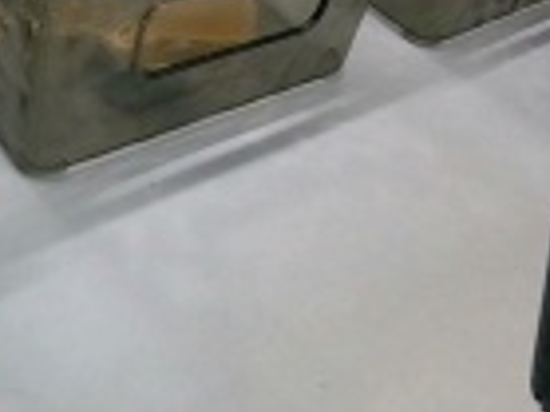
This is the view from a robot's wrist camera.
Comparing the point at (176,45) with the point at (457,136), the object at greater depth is the point at (457,136).
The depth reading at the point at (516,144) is 35 cm.
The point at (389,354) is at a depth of 26 cm.
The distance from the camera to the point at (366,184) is 31 cm.
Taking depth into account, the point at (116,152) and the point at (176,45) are 4 cm apart.
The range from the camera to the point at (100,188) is 28 cm.
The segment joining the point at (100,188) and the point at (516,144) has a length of 17 cm.
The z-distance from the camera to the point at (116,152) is 29 cm.
